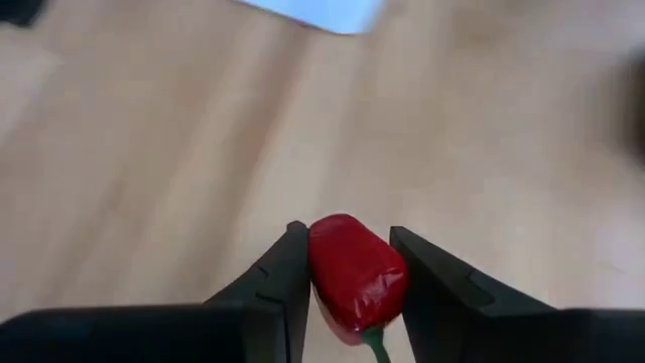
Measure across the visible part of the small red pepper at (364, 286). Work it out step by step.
Real size: about 2.4 cm
Edge pixels: (317, 295), (408, 279)
Apparent size = sqrt((408 - 317)^2 + (295 - 279)^2) = 92 px
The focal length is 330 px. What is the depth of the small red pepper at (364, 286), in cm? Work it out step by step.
Distance = focal length * real size / apparent size = 330 * 2.4 / 92 = 8.6 cm
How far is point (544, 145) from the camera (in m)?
0.233
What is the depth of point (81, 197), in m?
0.174
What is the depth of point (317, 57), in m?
0.226
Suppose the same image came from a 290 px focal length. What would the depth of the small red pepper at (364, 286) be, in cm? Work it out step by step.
Distance = focal length * real size / apparent size = 290 * 2.4 / 92 = 7.6 cm
